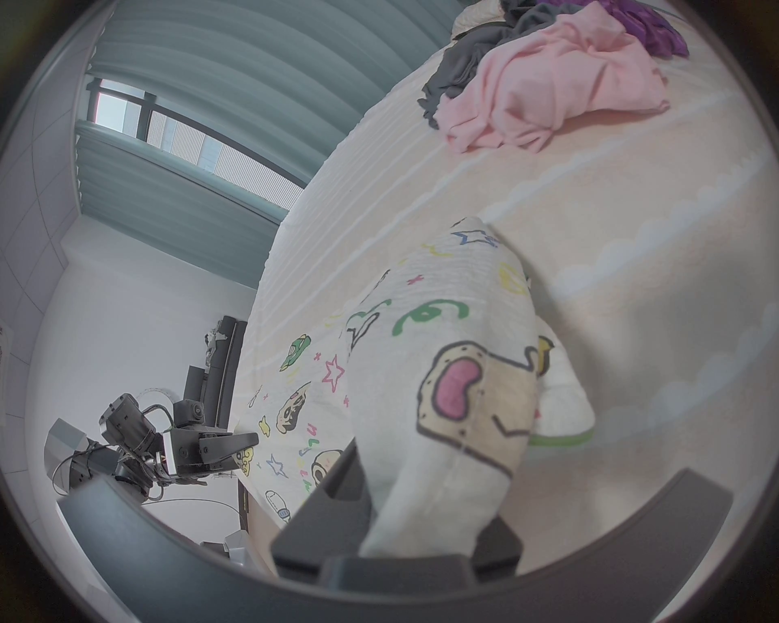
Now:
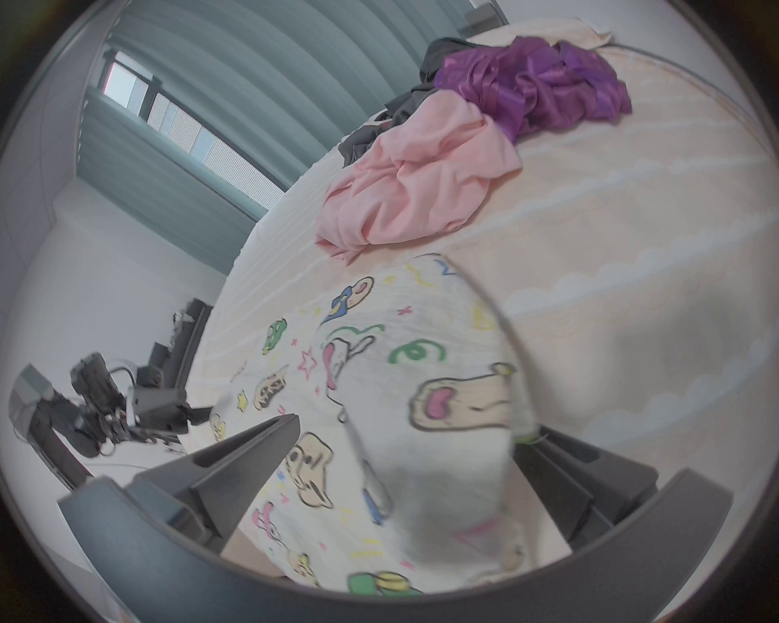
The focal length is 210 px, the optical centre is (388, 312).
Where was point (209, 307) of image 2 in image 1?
[242, 321]
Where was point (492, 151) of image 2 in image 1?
out of view
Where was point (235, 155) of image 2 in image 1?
[244, 157]
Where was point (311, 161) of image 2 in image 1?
[328, 149]
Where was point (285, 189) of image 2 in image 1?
[303, 184]
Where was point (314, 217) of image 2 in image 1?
[393, 155]
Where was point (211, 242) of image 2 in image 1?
[232, 254]
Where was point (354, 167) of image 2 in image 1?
[539, 36]
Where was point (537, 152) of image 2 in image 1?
out of view
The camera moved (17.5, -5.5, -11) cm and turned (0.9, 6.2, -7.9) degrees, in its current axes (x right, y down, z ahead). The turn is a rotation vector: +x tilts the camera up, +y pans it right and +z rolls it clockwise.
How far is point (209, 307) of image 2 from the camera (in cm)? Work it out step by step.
In image 1: (242, 321)
Lens distortion: too large to triangulate
Depth ≈ 201.1 cm
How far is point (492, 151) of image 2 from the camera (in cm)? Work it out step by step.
In image 1: out of view, so can't triangulate
Depth ≈ 14.5 cm
